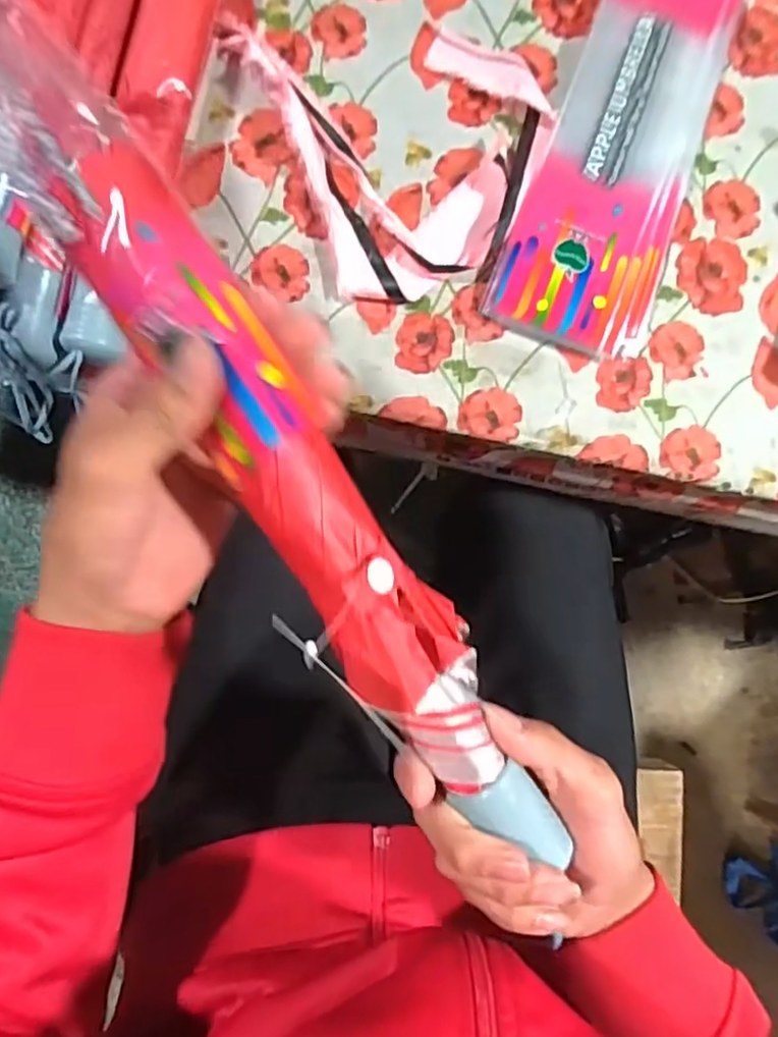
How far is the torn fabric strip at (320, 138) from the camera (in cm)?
42.5
